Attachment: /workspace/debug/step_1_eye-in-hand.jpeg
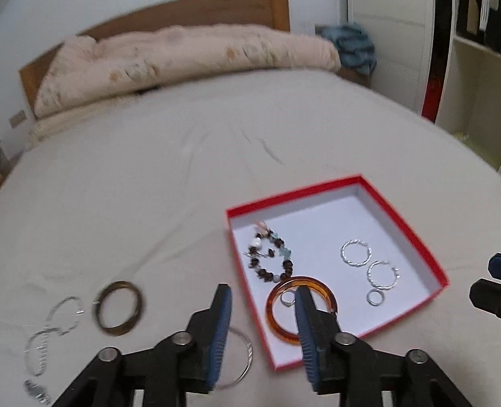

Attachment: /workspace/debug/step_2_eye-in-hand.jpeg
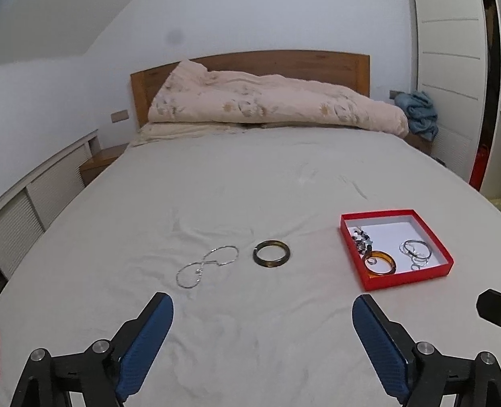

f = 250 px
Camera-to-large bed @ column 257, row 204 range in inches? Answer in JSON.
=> {"value_in": 26.7}
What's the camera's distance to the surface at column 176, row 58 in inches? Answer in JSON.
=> {"value_in": 61.6}
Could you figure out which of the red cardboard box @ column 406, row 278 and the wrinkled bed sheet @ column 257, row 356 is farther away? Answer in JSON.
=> {"value": "red cardboard box"}
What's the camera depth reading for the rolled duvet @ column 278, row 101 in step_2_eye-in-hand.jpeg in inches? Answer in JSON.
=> {"value_in": 52.6}
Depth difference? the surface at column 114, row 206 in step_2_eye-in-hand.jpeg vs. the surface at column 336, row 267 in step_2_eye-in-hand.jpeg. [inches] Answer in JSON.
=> {"value_in": 12.4}
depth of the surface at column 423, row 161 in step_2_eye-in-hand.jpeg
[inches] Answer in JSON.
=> {"value_in": 36.3}
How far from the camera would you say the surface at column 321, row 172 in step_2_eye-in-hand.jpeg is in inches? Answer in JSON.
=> {"value_in": 33.2}
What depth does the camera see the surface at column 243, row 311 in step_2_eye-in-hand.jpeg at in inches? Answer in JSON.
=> {"value_in": 15.0}
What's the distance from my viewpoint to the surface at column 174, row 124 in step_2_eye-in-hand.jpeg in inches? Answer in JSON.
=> {"value_in": 56.7}
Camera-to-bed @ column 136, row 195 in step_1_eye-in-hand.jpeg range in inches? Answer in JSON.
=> {"value_in": 16.7}
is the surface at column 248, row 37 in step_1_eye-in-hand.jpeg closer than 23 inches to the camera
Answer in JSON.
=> {"value": false}
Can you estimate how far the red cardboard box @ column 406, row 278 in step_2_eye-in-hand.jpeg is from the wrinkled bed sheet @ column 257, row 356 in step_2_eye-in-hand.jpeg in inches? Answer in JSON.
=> {"value_in": 11.6}
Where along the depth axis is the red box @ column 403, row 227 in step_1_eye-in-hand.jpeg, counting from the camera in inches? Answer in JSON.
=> {"value_in": 10.2}
